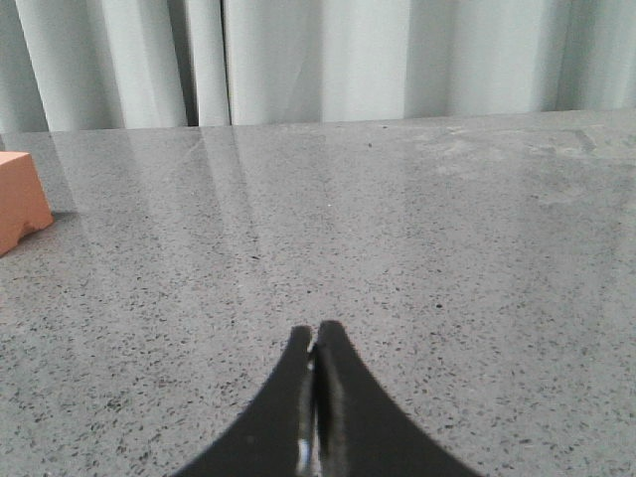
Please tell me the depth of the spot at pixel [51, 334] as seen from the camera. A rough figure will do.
approximately 0.27 m
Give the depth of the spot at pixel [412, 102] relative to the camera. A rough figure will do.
approximately 0.64 m
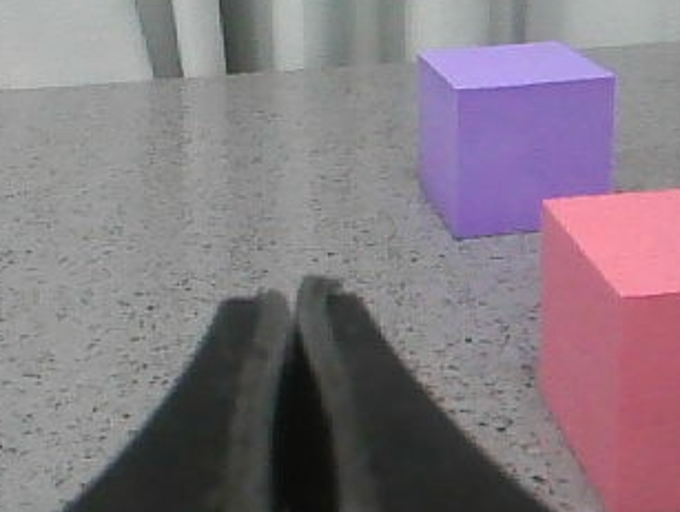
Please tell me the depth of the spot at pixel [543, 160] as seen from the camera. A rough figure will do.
approximately 0.41 m
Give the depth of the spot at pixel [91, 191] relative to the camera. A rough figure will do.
approximately 0.48 m
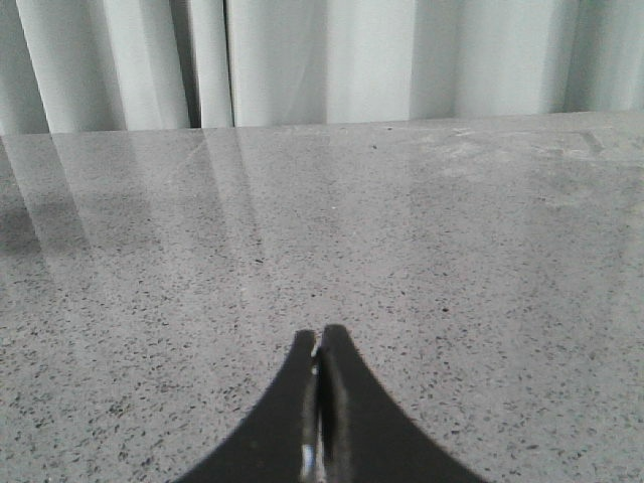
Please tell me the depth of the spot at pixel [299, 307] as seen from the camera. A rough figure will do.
approximately 0.28 m
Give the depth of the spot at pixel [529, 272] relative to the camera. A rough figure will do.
approximately 0.30 m
